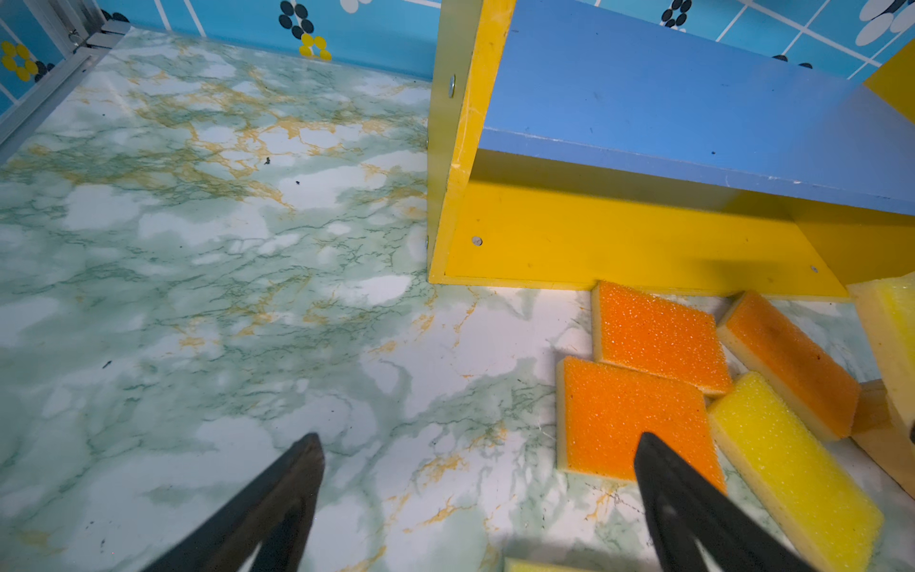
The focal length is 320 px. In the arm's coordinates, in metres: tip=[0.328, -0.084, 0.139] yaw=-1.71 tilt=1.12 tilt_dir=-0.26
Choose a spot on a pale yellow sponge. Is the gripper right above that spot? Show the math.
Pale yellow sponge: at (827, 517)
Where the gripper would land: (421, 485)
Error right in the image: about 0.287 m
Error up in the image: about -0.016 m
Image right, in the arm's axes = (cos(yaw), sin(yaw)) = (cos(-1.71), sin(-1.71)) = (-0.139, -0.990)
Image up, in the arm's axes = (-sin(yaw), cos(yaw)) = (0.990, -0.139)
Move = error right * image right + error up * image up = 0.287 * (-0.139, -0.990) + (-0.016) * (0.990, -0.139) = (-0.056, -0.282) m
Goal = tip + move = (0.328, -0.084) + (-0.056, -0.282) = (0.272, -0.366) m
Distance to move = sqrt((-0.056)^2 + (-0.282)^2) = 0.288 m
Lined up (within 0.02 m)? 0.288 >= 0.02, so no
